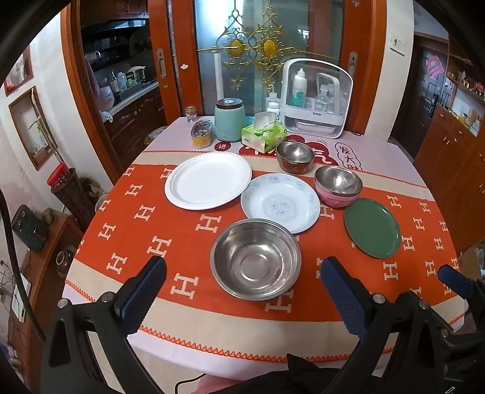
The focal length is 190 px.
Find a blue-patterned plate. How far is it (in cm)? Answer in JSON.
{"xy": [280, 202], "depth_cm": 43.2}
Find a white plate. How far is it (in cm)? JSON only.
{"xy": [209, 180], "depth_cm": 49.2}
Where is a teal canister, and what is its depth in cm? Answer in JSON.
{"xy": [229, 120], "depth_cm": 56.0}
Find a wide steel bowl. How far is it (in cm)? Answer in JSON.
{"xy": [255, 258], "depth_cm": 34.8}
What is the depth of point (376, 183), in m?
0.486
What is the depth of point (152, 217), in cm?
41.7
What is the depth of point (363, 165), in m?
0.550
